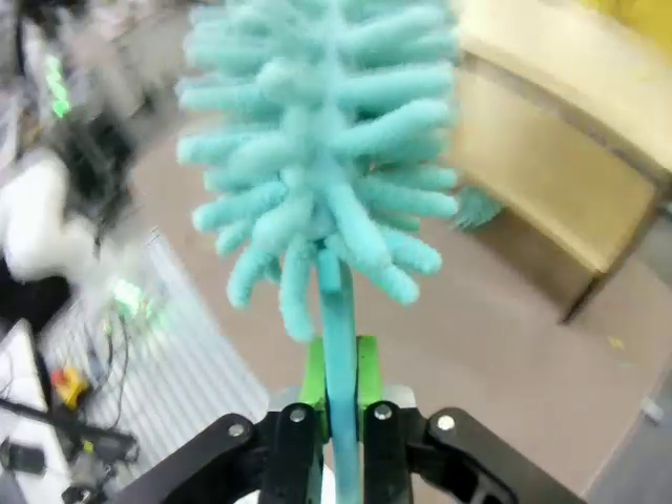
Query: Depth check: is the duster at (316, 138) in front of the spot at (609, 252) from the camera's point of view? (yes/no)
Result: yes
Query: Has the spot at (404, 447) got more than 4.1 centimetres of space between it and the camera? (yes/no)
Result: yes
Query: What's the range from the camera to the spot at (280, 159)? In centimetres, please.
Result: 8.8 centimetres
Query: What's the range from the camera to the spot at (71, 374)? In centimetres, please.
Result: 75.4 centimetres
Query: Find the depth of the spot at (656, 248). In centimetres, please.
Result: 57.8 centimetres
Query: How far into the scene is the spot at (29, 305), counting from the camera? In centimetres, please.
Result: 170.5 centimetres
